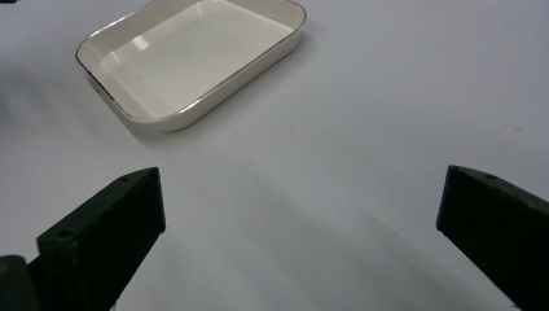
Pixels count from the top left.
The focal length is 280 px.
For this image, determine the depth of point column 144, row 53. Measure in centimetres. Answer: It's about 23.9 cm away.
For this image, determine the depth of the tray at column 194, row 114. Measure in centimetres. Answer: It's about 17.4 cm away.
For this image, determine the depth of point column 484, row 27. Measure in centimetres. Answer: It's about 19.5 cm away.
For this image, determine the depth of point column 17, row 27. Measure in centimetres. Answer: It's about 31.6 cm away.
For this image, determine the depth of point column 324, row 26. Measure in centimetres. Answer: It's about 22.5 cm away.
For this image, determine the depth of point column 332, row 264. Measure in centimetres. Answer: It's about 12.0 cm away.
